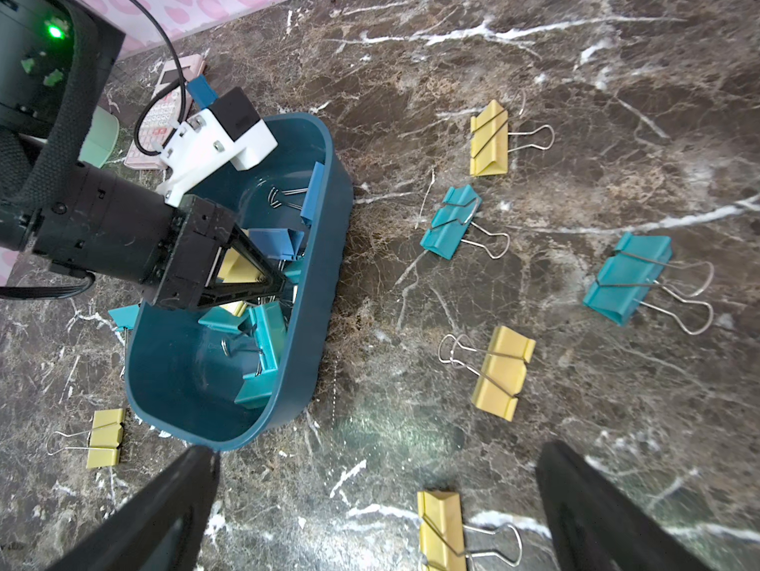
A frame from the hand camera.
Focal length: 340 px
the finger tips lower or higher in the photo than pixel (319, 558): higher
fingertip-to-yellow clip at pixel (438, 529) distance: 14.7 centimetres
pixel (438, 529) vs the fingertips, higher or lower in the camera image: lower
